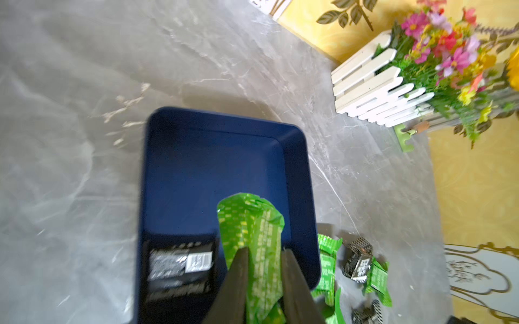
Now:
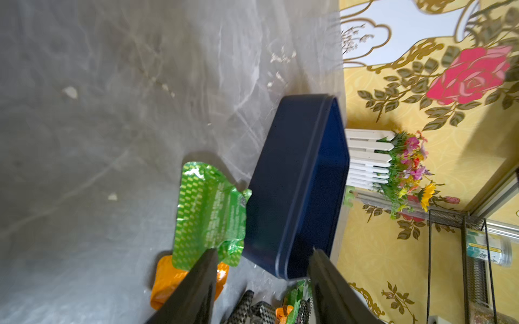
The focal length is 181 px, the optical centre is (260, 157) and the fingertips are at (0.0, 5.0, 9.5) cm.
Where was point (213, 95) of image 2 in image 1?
[32, 207]
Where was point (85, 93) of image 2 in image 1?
out of view
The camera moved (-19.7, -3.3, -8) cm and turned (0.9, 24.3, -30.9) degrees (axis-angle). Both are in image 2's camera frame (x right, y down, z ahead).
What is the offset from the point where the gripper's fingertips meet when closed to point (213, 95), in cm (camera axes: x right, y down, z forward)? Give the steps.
Same point in image 1: (32, 207)
Lens distortion: small
Corrected for the turn = (32, 207) rotated by (-0.9, -24.3, 30.9) degrees = (-438, -70)
Parallax in x = -438 - 213 = -651 px
Pixels from centre = -438 - 260 = -698 px
Depth = (focal length × move right - pixels from centre × move ahead) / parallax = (181 × (-19.7) - (-698) × (-8)) / (-651) = (-3565.7 - 5584) / (-651) = -9149.7 / (-651) = 14.1 cm
Right of the camera ≈ -3.7 cm
Down from the camera ≈ -4.5 cm
From the fingertips = (right, down, depth) - fingertips = (-3.7, -4.5, 14.1) - (0.0, 5.0, 9.5) = (-3.7, -9.5, 4.6) cm
Is that point where the fingertips would close? no
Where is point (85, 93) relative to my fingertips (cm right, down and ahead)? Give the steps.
Same point in image 1: out of view, so can't triangulate
Estimated depth ≈ 8.3 cm
Right of the camera ≈ -8.1 cm
Down from the camera ≈ -2.7 cm
From the fingertips = (right, down, depth) - fingertips = (-8.1, -2.7, 8.3) - (0.0, 5.0, 9.5) = (-8.1, -7.7, -1.2) cm
Is that point where the fingertips would close? no
